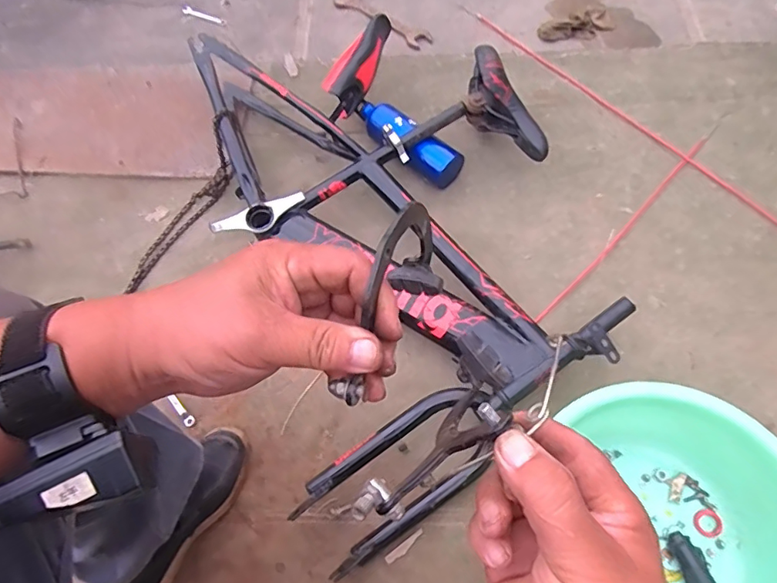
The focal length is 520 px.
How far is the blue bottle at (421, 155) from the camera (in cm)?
93.8
